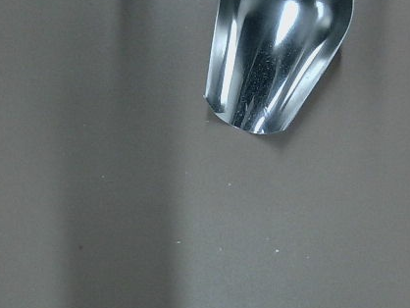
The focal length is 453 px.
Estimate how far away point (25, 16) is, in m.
0.366
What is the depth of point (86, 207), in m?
0.371
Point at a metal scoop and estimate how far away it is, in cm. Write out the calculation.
Location: (279, 43)
Opposite edges: (218, 4), (347, 31)
Size in the image = sqrt((347 - 218)^2 + (31 - 4)^2) = 132 px
True size ≈ 10.0 cm
Depth = focal length * true size / size in the image = 453 * 10.0 / 132 = 34.3 cm
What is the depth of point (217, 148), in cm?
37.5
